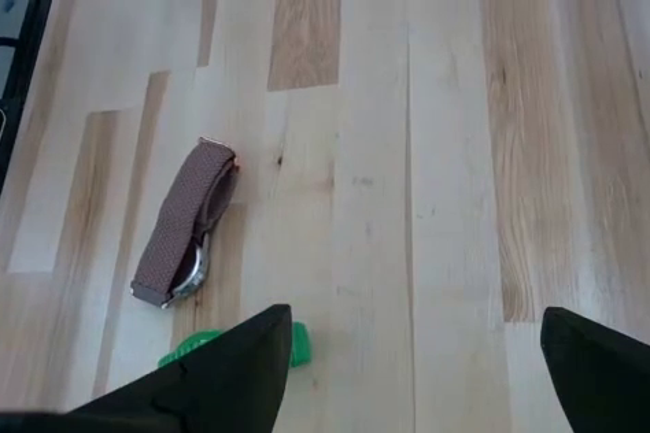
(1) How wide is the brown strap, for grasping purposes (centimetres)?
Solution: About 2.5 cm across.
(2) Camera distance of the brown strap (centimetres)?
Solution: Maybe 23.8 cm.
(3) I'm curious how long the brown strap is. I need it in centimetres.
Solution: 9.4 cm end to end.
